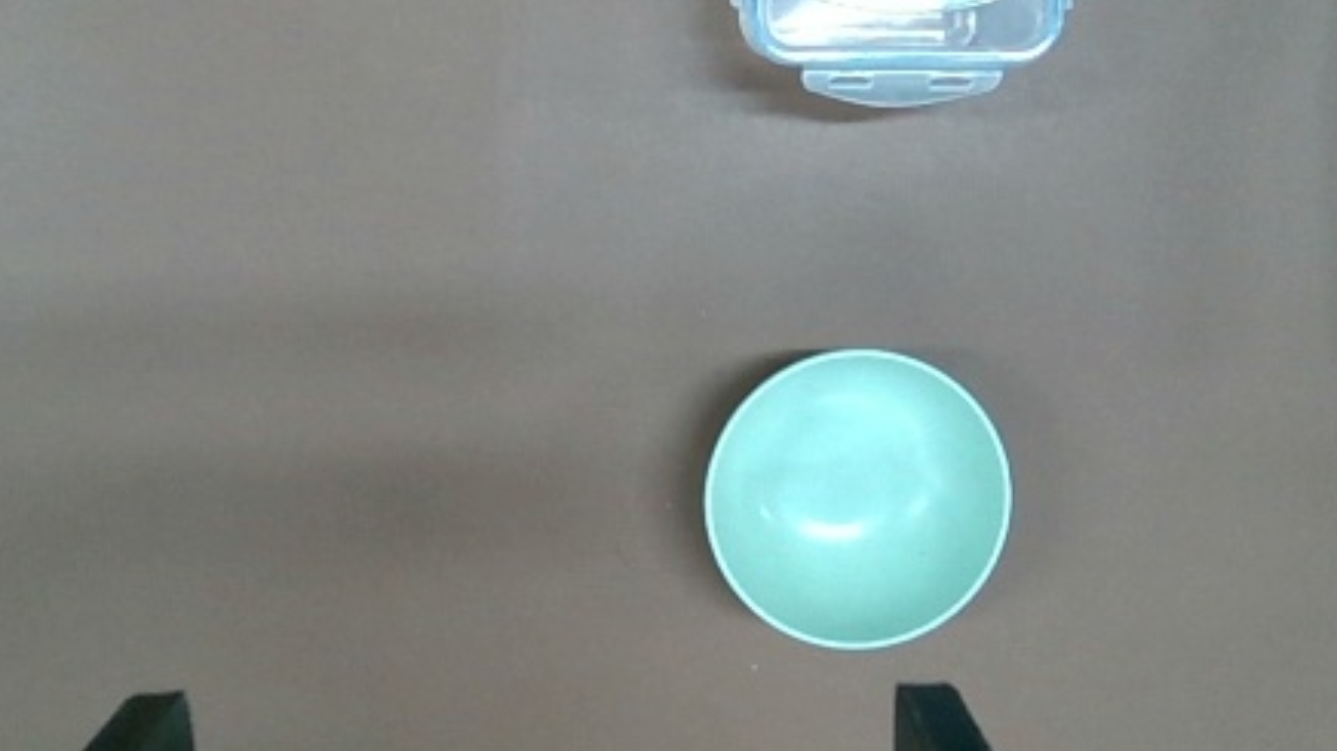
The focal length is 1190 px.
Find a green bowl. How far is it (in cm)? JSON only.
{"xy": [857, 485], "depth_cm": 56.4}
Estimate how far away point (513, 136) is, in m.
0.559
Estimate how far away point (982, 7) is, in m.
0.497
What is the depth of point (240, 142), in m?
0.559
